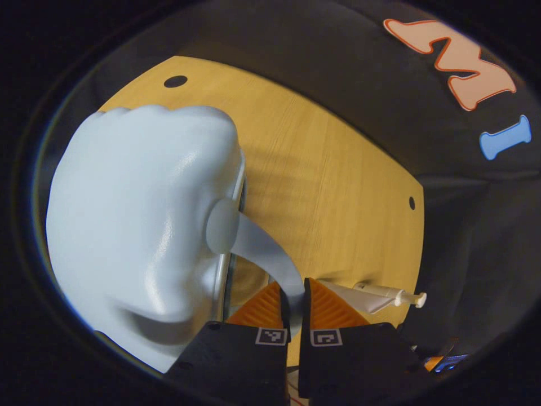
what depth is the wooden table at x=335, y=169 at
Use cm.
38.1
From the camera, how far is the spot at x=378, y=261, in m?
0.393
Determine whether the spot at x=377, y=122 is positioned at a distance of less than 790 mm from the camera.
yes
